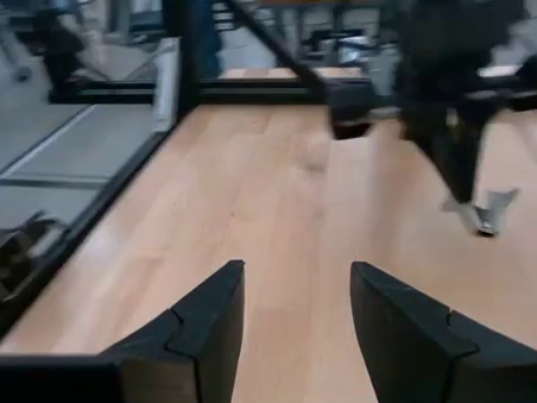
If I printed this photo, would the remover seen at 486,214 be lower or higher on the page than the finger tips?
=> higher
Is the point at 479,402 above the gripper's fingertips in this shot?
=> no
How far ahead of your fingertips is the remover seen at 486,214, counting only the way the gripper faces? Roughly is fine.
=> 23 cm
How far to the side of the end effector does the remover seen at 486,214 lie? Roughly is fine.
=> 19 cm to the right
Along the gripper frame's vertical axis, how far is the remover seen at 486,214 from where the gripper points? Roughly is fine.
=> 7 cm down
